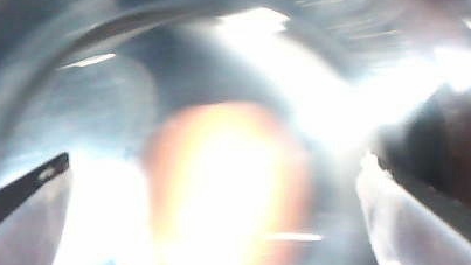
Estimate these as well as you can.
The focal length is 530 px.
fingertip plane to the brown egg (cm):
2.0
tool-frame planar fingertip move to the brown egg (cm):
right: 0.2, then down: 1.3
